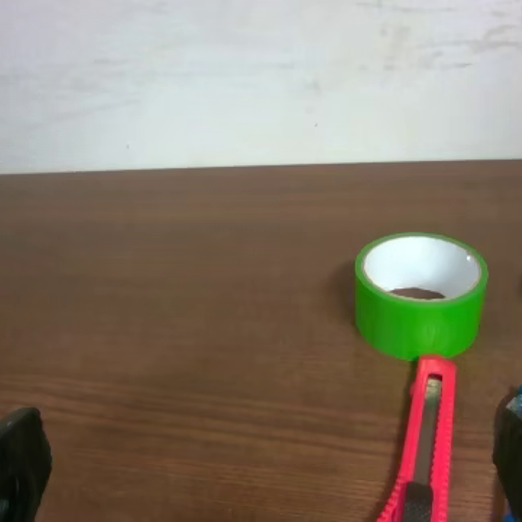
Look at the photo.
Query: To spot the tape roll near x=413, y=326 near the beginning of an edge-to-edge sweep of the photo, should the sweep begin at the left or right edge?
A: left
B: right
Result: B: right
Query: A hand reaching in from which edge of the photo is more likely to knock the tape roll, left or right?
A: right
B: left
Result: A: right
